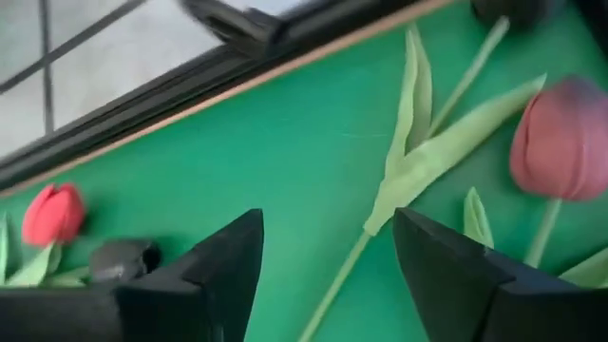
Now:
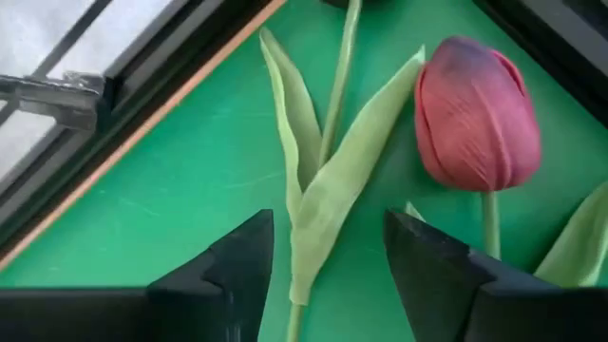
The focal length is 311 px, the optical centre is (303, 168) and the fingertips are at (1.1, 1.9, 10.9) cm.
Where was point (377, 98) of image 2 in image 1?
[490, 104]
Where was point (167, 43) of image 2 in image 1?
[333, 9]
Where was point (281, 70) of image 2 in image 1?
[418, 59]
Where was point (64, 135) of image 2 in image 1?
[227, 54]
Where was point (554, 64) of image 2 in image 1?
out of view
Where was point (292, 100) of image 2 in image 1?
[418, 84]
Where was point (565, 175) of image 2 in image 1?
out of view
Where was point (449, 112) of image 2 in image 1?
[549, 132]
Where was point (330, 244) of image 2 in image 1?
[415, 194]
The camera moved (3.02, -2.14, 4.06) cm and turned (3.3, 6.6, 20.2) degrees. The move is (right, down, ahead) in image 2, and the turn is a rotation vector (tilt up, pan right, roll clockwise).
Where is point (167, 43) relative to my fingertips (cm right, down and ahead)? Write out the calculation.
In image 1: (333, 9)
Lens distortion: small
Corrected for the turn = (333, 9) rotated by (-3.3, -6.6, -20.2) degrees = (245, 35)
Shift in x = 245 - 167 = 78 px
Pixels from centre = 245 - 303 = -58 px
Depth = (focal length · move right - pixels from centre · move ahead) / shift = (311 · 3.02 - (-58) · 4.06) / 78 = (939.22 - (-235.48)) / 78 = 1174.7 / 78 = 15.1 cm
Right of the camera = (x - centre x) · depth / focal length = (167 - 303) · 15.1 / 311 = -6.6 cm
Down from the camera = (y - centre y) · depth / focal length = (43 - 168) · 15.1 / 311 = -6.1 cm
Offset = (right, down, depth) - fingertips = (-6.6, -6.1, 15.1) - (1.1, 1.9, 10.9) = (-7.7, -8.0, 4.2) cm
Would the fingertips close on that exact spot? no
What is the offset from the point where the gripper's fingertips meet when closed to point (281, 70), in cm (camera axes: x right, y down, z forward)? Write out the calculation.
In image 1: (418, 59)
Lens distortion: small
Corrected for the turn = (418, 59) rotated by (-3.3, -6.6, -20.2) degrees = (339, 56)
Shift in x = 339 - 281 = 58 px
Pixels from centre = 339 - 303 = 36 px
Depth = (focal length · move right - pixels from centre · move ahead) / shift = (311 · 3.02 - 36 · 4.06) / 58 = (939.22 - 146.16) / 58 = 793.06 / 58 = 13.7 cm
Right of the camera = (x - centre x) · depth / focal length = (281 - 303) · 13.7 / 311 = -1.0 cm
Down from the camera = (y - centre y) · depth / focal length = (70 - 168) · 13.7 / 311 = -4.3 cm
Offset = (right, down, depth) - fingertips = (-1.0, -4.3, 13.7) - (1.1, 1.9, 10.9) = (-2.1, -6.2, 2.8) cm
Would the fingertips close on that exact spot? no
